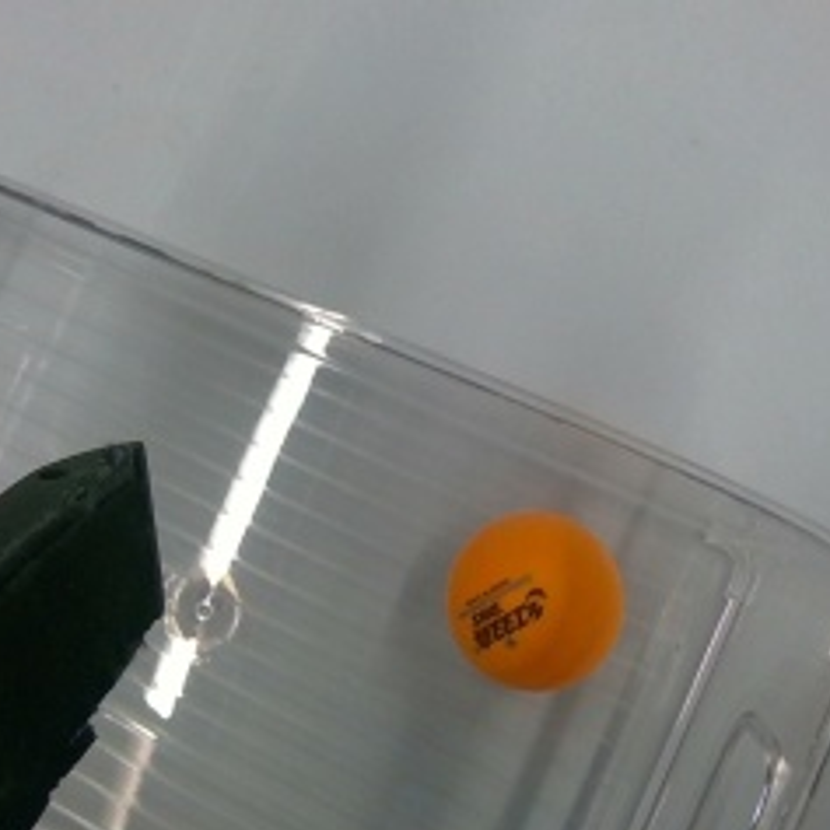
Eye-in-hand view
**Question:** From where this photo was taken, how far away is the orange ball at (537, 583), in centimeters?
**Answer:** 15.9

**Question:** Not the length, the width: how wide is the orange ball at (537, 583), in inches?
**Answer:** 1.5

